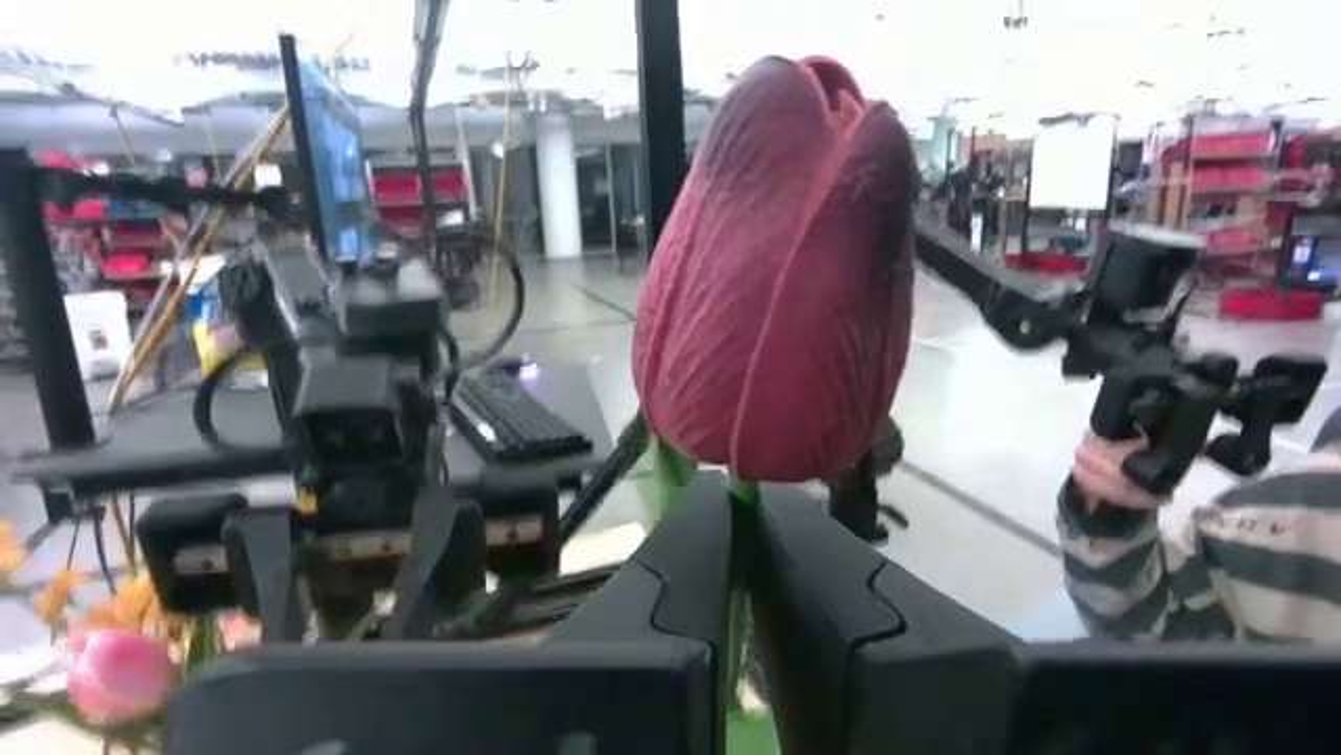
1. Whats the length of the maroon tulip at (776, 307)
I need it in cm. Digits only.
5.5
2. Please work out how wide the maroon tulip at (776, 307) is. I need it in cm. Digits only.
3.4
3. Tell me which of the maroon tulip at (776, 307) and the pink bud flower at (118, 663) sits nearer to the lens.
maroon tulip
